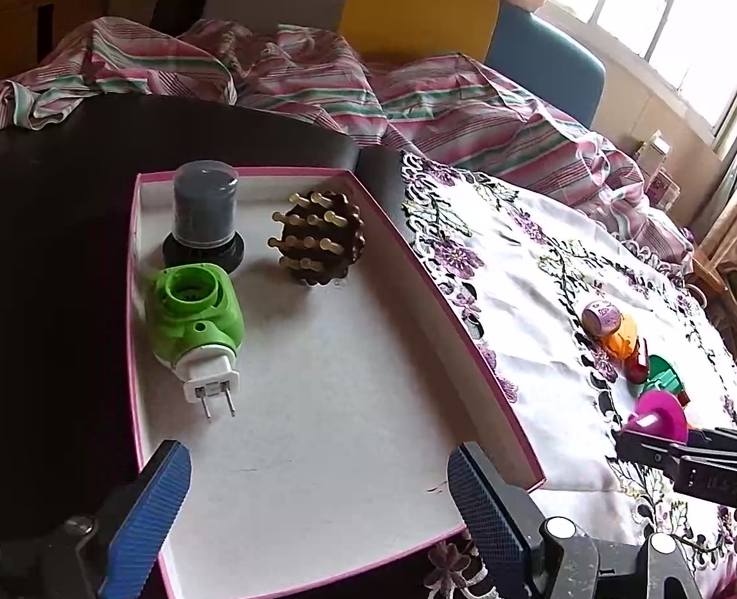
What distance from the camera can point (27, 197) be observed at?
0.258 meters

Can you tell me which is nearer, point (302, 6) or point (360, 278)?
point (360, 278)

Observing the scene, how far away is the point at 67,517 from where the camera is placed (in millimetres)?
123

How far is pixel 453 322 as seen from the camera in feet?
0.824

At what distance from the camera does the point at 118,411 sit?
172 millimetres

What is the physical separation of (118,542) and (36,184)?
0.387m

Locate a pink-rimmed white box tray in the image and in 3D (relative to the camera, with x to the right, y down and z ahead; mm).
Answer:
(322, 440), at (-23, 73, 194)

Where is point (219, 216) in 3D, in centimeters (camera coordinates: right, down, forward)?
(-9.2, -5.3, 23.2)

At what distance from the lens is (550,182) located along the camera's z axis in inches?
26.05

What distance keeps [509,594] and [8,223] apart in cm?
40.0

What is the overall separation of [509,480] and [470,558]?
0.051 meters

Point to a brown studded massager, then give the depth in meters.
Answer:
[320, 239], 0.251 meters

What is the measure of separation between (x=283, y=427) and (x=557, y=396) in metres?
0.219

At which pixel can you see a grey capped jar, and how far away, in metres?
(204, 212), 0.224 metres

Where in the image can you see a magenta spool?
(656, 414)

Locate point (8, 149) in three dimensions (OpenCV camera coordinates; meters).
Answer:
(-0.422, -0.201, 0.303)

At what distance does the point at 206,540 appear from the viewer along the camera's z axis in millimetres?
139

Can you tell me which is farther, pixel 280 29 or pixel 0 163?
pixel 280 29

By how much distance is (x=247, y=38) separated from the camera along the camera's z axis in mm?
762

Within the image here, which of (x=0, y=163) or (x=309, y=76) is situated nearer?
(x=0, y=163)

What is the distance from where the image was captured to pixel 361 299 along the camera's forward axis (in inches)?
10.94

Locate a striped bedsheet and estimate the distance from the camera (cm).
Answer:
(322, 74), 65.1 cm
